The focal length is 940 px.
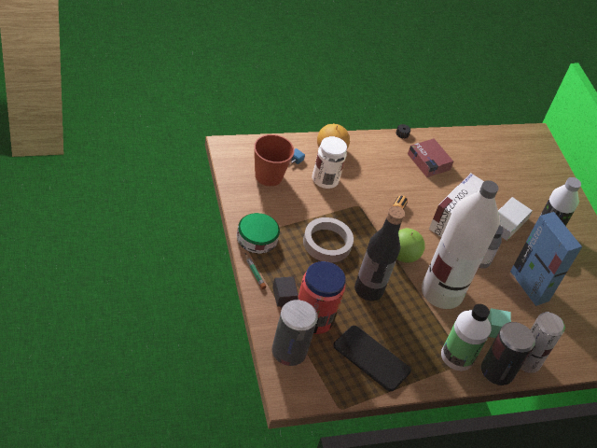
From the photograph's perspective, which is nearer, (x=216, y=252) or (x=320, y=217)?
(x=320, y=217)

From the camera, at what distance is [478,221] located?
168.6 cm

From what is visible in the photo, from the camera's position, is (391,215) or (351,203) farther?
(351,203)

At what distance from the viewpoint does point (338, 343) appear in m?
1.758

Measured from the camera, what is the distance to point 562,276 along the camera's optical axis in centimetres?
185.6

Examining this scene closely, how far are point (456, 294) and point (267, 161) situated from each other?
18.62 inches

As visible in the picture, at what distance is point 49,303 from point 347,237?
3.763 feet

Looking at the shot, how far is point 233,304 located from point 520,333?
1.253 meters

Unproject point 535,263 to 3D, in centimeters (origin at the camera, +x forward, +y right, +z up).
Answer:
(187.5, 47.6, -7.9)

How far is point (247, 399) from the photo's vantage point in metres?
2.596

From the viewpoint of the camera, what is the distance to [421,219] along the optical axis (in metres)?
2.018

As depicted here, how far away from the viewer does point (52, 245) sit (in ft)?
9.301

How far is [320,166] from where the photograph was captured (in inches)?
78.31

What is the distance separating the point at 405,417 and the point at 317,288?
1085 mm

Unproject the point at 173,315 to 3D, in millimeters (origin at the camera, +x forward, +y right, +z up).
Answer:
(2741, -365, -266)

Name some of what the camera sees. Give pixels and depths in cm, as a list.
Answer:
- cup (271,153): 202.3 cm
- can (294,332): 163.6 cm

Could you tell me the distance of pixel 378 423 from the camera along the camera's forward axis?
261.2cm

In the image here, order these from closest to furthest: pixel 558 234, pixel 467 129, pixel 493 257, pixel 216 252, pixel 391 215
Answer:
pixel 391 215, pixel 558 234, pixel 493 257, pixel 467 129, pixel 216 252
